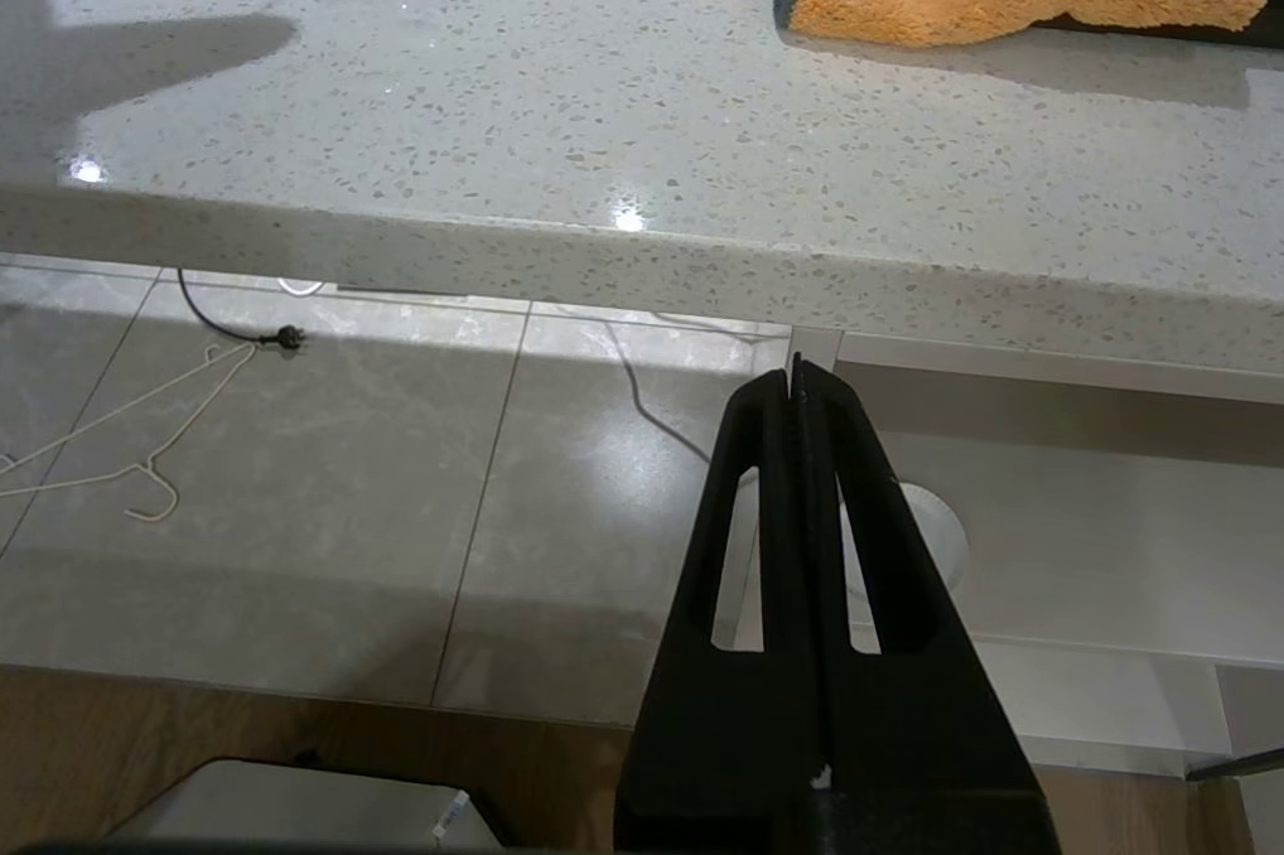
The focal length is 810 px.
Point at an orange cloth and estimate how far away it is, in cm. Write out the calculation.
Pixel: (920, 8)
Edges: (777, 7), (1261, 7)
Span in the image = 1261 - 777 = 484 px
Real span: about 17.2 cm
Distance = focal length * real span / span in the image = 810 * 17.2 / 484 = 28.8 cm
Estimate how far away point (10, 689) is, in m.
1.018
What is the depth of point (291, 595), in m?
1.094
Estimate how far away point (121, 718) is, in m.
1.009
